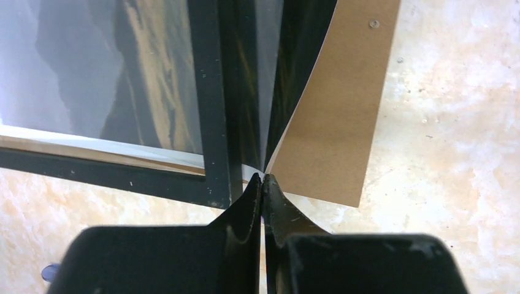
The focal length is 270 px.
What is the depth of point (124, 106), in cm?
23.7
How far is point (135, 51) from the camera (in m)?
0.216
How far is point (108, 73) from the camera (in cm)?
23.2
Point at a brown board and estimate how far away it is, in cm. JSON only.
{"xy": [318, 169], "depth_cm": 19.7}
